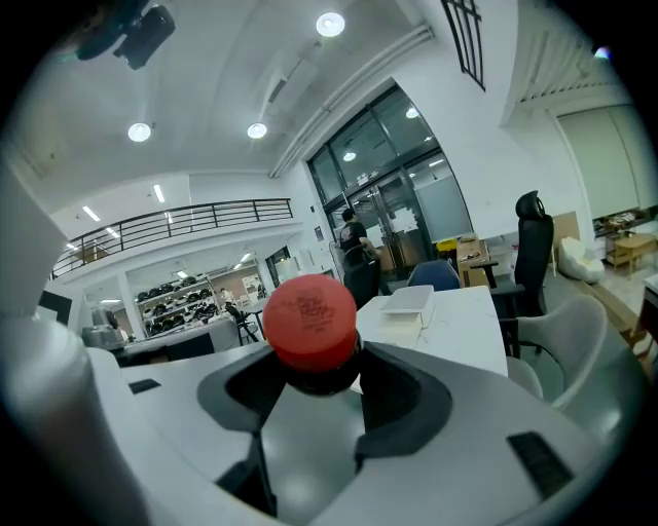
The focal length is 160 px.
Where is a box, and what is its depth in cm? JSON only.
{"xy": [407, 305], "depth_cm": 59.3}
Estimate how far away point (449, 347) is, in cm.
37.3
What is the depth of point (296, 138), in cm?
368.6
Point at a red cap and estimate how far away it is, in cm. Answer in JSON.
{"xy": [308, 321], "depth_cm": 6.7}
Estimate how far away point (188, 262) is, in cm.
374.0
